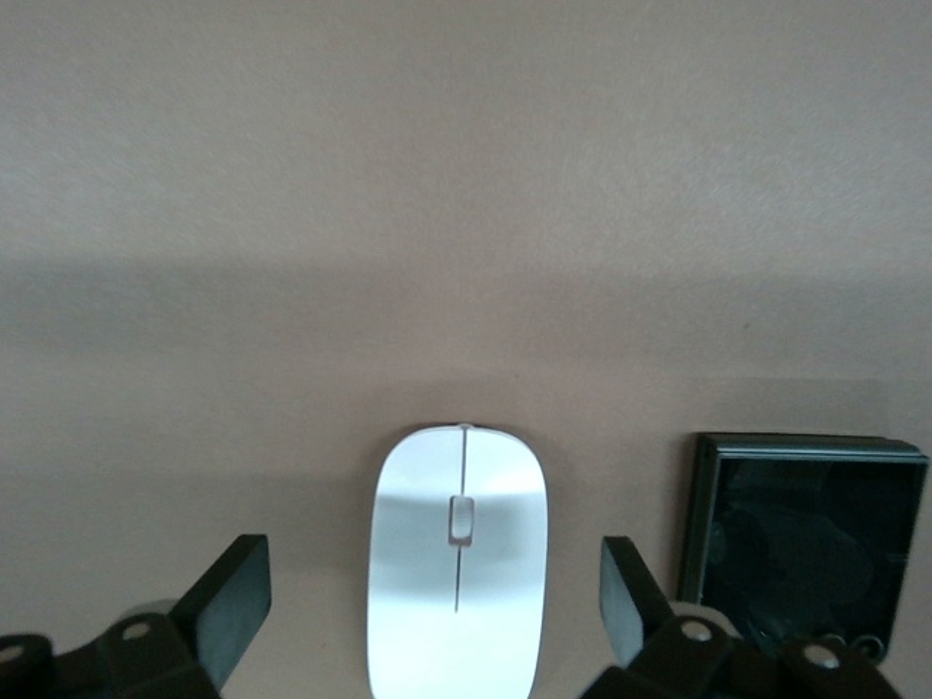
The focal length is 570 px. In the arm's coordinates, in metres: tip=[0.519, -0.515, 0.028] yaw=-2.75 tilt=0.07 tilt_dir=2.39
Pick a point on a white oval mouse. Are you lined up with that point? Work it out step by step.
White oval mouse: at (457, 562)
Spot straight below the gripper: (436, 552)
Offset right in the picture: about 0.006 m
Offset up in the picture: about -0.004 m
Picture right, in the arm's axes = (cos(yaw), sin(yaw)) = (cos(-2.75), sin(-2.75)) = (-0.924, -0.382)
Picture up, in the arm's axes = (-sin(yaw), cos(yaw)) = (0.382, -0.924)
Move = offset right * picture right + offset up * picture up = 0.006 * (-0.924, -0.382) + (-0.004) * (0.382, -0.924) = (-0.007, 0.001) m
New position = tip + move = (0.519, -0.515) + (-0.007, 0.001) = (0.512, -0.514) m
Distance to move = sqrt((-0.007)^2 + 0.001^2) = 0.007 m
Lined up (within 0.02 m)? 0.007 < 0.02, so yes
